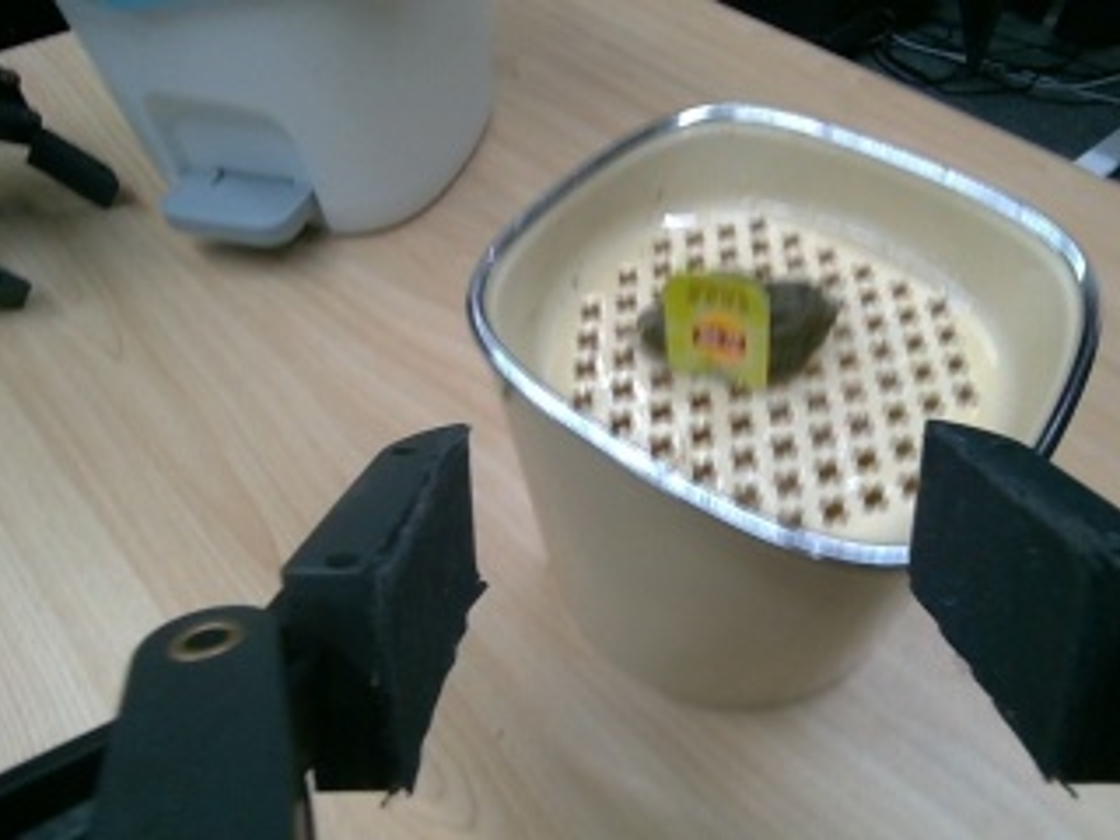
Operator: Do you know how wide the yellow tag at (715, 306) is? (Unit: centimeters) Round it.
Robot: 3 centimeters.
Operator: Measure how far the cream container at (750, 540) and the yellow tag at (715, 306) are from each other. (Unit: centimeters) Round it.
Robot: 6 centimeters.
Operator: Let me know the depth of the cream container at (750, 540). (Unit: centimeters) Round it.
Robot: 16 centimeters.
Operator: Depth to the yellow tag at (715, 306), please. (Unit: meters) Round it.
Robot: 0.19 meters.
